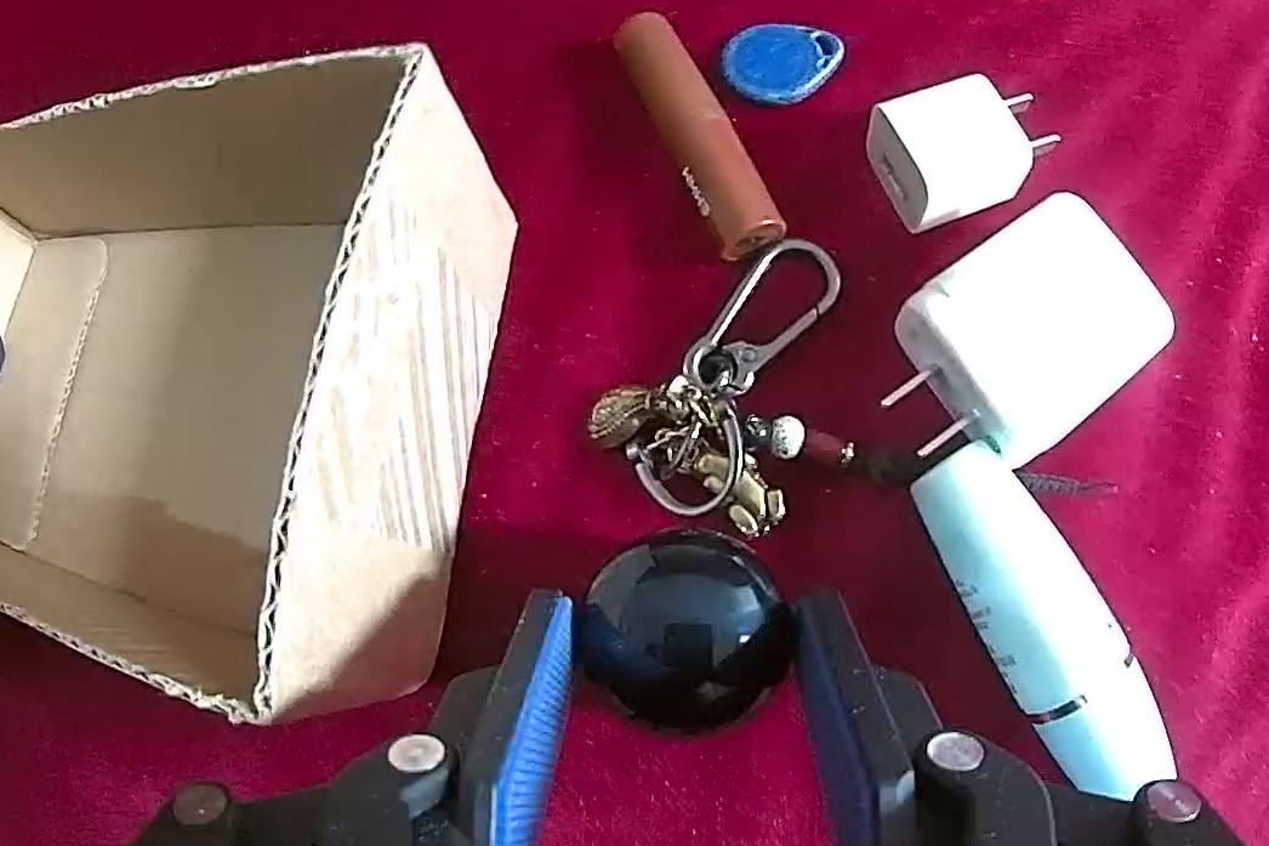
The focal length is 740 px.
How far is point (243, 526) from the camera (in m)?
0.16
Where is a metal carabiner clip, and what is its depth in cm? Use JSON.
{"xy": [723, 368], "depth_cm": 16.6}
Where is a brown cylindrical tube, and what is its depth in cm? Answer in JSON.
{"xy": [723, 181], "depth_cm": 16.6}
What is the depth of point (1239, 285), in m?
0.16
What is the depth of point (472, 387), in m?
0.16
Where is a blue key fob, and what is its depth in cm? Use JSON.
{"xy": [777, 66], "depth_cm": 18.2}
